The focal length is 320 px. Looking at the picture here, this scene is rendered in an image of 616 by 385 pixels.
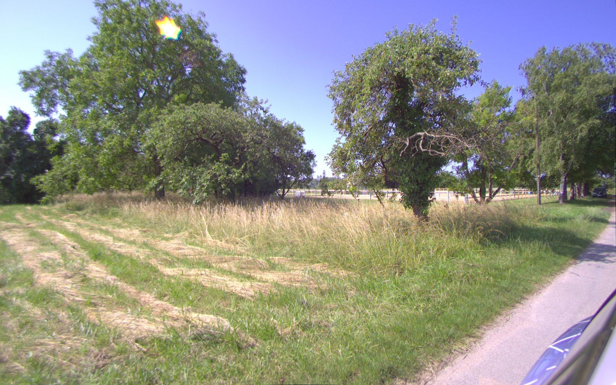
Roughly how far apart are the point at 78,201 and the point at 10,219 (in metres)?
5.59

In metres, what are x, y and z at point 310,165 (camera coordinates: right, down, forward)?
(0.47, -1.69, 23.58)

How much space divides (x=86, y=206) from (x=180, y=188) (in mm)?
9158

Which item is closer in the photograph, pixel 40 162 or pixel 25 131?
pixel 40 162

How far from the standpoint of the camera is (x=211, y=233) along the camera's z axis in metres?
10.2

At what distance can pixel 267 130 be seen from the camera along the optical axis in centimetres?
1503

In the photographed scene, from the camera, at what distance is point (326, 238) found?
24.7 feet

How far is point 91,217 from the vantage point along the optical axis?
56.6ft

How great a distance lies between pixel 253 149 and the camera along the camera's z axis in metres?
15.1

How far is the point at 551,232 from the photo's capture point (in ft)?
30.0

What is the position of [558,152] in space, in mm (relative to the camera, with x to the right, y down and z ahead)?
(22849, -3141, 28540)

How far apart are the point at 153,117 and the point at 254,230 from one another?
12.1m

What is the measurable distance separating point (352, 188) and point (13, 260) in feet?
52.3

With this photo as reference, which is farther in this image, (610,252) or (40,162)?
(40,162)

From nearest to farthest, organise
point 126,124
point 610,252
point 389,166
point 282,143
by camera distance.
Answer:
point 610,252 → point 389,166 → point 282,143 → point 126,124

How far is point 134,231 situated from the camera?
39.4 feet

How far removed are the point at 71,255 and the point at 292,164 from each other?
512 inches

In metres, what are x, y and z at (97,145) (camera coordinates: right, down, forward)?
(-11.40, -2.30, 17.60)

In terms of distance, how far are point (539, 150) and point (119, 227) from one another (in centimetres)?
3280

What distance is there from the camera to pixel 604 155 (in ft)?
103

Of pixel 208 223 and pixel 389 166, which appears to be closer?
pixel 208 223

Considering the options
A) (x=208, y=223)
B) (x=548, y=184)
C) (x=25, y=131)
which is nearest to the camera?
(x=208, y=223)

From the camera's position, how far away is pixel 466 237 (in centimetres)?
806
